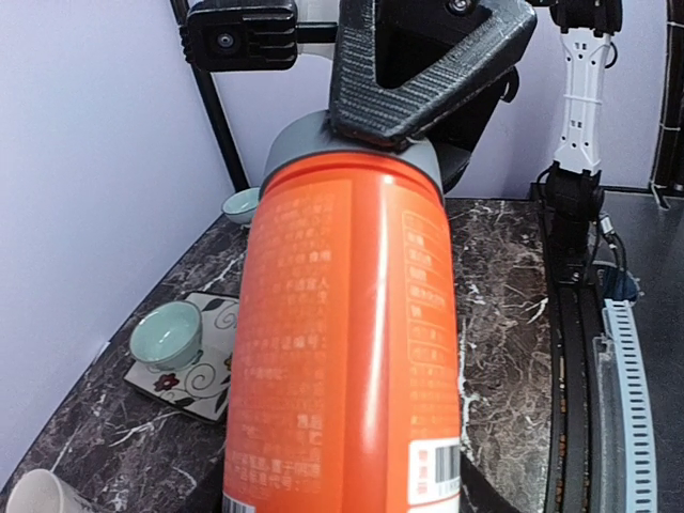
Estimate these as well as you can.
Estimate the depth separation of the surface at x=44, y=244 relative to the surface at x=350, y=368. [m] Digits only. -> 0.430
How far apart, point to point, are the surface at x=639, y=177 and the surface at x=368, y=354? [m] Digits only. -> 0.854
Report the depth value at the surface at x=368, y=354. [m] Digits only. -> 0.061
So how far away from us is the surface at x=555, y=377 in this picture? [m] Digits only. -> 0.360
